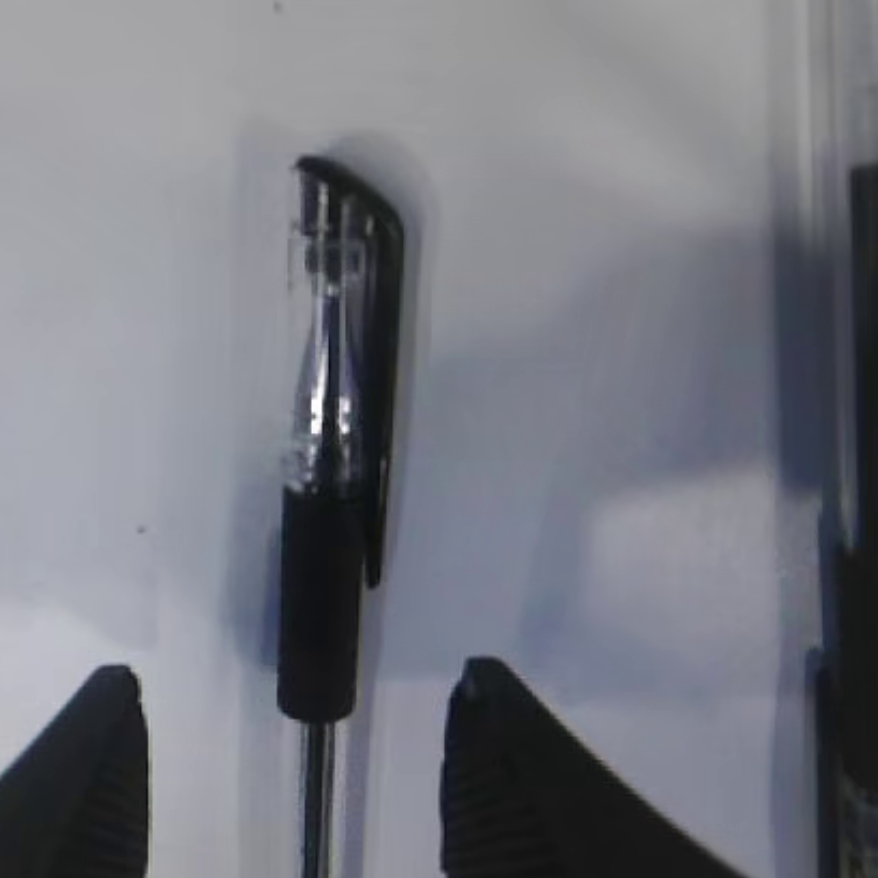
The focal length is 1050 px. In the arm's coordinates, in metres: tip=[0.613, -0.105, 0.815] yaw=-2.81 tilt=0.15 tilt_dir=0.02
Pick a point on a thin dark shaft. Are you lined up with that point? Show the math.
Thin dark shaft: pixel (320, 737)
Spot straight below the gripper: (297, 650)
Offset right in the image ≈ 0.002 m
Offset up in the image ≈ -0.016 m
Image right, in the arm's axes = (cos(yaw), sin(yaw)) = (cos(-2.81), sin(-2.81)) = (-0.946, -0.326)
Image up, in the arm's axes = (-sin(yaw), cos(yaw)) = (0.326, -0.946)
Move = offset right × image right + offset up × image up = 0.002 × (-0.946, -0.326) + (-0.016) × (0.326, -0.946) = (-0.007, 0.014) m
New position = tip + move = (0.613, -0.105) + (-0.007, 0.014) = (0.606, -0.091) m
Distance to move = √((-0.007)² + 0.014²) = 0.016 m
Lined up (within 0.02 m)? 0.016 < 0.02, so yes
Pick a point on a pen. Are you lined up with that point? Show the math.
Pen: pixel (344, 232)
Spot straight below the gripper: (297, 650)
Offset right in the image ≈ 0.003 m
Offset up in the image ≈ 0.050 m
Image right, in the arm's axes = (cos(yaw), sin(yaw)) = (cos(-2.81), sin(-2.81)) = (-0.946, -0.326)
Image up, in the arm's axes = (-sin(yaw), cos(yaw)) = (0.326, -0.946)
Move = offset right × image right + offset up × image up = 0.003 × (-0.946, -0.326) + 0.050 × (0.326, -0.946) = (0.013, -0.048) m
New position = tip + move = (0.613, -0.105) + (0.013, -0.048) = (0.626, -0.153) m
Distance to move = √(0.013² + (-0.048)²) = 0.050 m
Lined up (within 0.02 m)? 0.050 ≥ 0.02, so no
